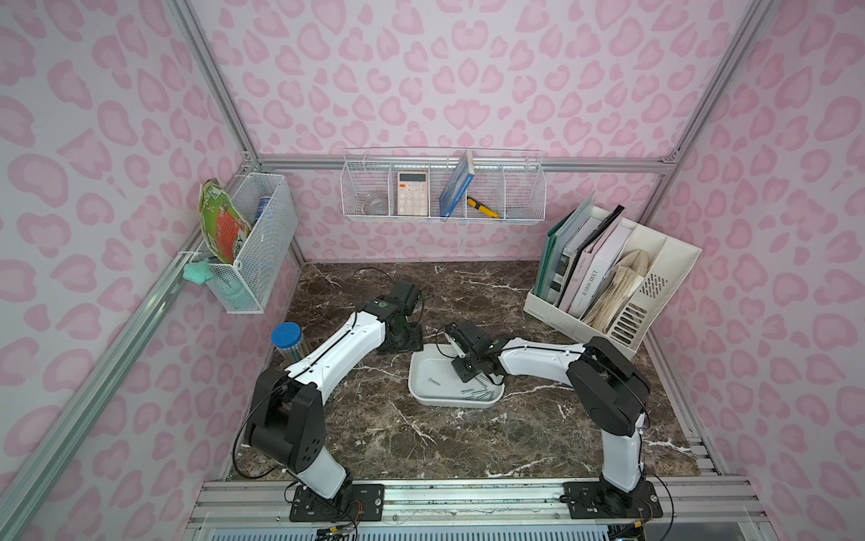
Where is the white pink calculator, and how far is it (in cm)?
(412, 186), 97.1 cm
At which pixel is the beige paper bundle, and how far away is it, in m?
(628, 276), 0.882 m
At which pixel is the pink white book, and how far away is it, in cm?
(603, 250), 88.7 cm
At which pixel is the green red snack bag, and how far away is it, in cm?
(223, 224), 76.8 cm
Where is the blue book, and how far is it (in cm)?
(464, 172), 88.3 cm
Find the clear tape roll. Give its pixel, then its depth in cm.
(373, 207), 95.6 cm
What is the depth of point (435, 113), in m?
0.893
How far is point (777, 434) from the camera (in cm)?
71.0
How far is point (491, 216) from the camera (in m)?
0.980
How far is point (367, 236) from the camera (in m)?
1.206
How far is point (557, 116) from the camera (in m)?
0.900
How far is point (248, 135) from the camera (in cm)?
90.4
